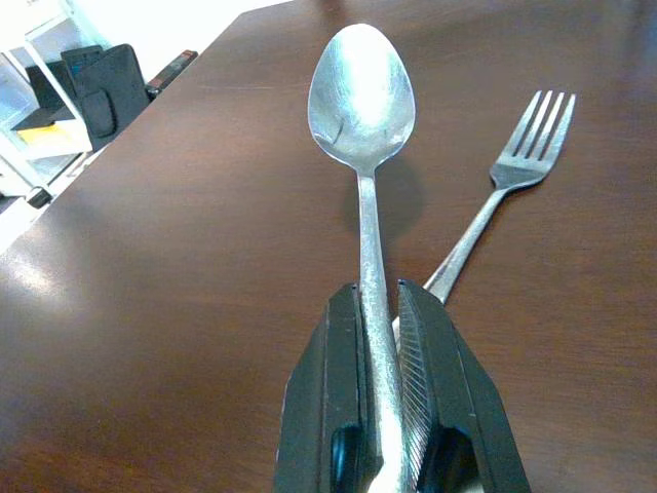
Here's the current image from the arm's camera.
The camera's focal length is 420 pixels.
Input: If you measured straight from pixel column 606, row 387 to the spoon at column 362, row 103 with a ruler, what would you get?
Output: around 0.113 m
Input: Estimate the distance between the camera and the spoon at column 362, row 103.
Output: around 0.148 m
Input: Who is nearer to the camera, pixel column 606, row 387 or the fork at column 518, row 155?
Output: pixel column 606, row 387
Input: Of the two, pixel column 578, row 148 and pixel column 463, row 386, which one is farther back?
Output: pixel column 578, row 148
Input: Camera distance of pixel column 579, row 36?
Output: around 0.227 m
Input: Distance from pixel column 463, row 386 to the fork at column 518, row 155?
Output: around 0.132 m
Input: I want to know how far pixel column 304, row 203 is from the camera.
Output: around 0.199 m
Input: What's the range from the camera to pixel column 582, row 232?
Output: around 0.141 m
